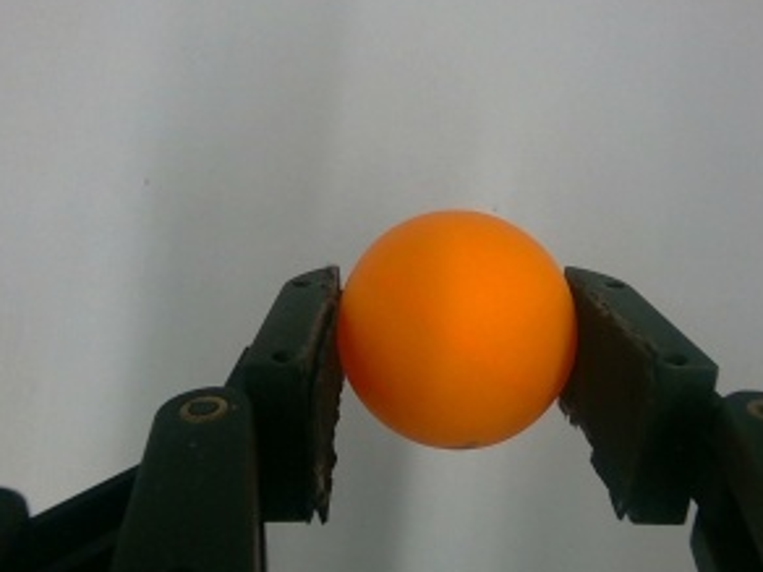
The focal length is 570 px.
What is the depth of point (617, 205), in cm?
19.5
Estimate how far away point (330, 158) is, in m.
0.208
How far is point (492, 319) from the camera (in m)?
0.075
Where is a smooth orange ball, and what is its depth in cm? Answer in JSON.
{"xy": [458, 312], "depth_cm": 7.4}
